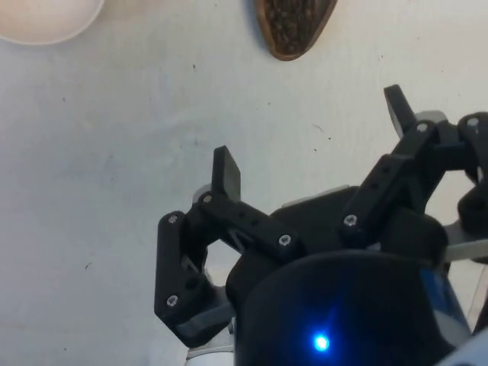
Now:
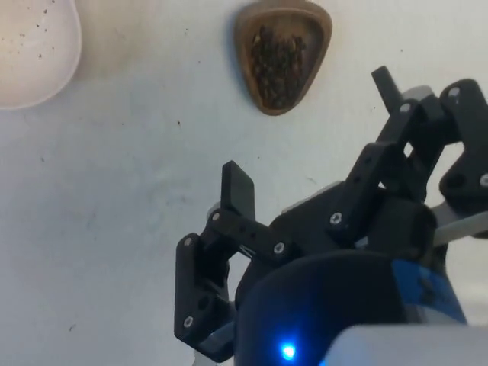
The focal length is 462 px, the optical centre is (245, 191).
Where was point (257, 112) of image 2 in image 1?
[269, 57]
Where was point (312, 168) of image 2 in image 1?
[320, 116]
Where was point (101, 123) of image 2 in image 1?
[120, 65]
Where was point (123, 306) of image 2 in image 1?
[137, 247]
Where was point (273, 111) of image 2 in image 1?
[285, 56]
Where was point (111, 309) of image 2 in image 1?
[125, 250]
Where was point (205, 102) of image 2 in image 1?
[220, 47]
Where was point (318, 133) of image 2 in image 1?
[327, 80]
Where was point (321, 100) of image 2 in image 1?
[331, 47]
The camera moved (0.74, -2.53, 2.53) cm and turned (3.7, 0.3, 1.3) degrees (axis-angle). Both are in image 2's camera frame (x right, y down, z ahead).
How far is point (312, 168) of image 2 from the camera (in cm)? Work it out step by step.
Match in image 1: (320, 116)
Lens distortion: small
Without the rotation = (320, 116) rotated by (-3.7, -0.3, -1.3) degrees = (316, 145)
Shift in y = 145 - 168 = -23 px
Pixels from centre = 145 - 191 = -46 px
Depth = (focal length * move down - pixels from centre * move ahead) / shift = (462 * (-2.53) - (-46) * 2.53) / (-23) = (-1168.86 - (-116.38)) / (-23) = -1052.48 / (-23) = 45.8 cm
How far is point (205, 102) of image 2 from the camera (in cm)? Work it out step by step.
Match in image 1: (220, 47)
Lens distortion: small
Without the rotation = (220, 47) rotated by (-3.7, -0.3, -1.3) degrees = (215, 80)
Shift in y = 80 - 102 = -22 px
Pixels from centre = 80 - 191 = -111 px
Depth = (focal length * move down - pixels from centre * move ahead) / shift = (462 * (-2.53) - (-111) * 2.53) / (-22) = (-1168.86 - (-280.83)) / (-22) = -888.03 / (-22) = 40.4 cm
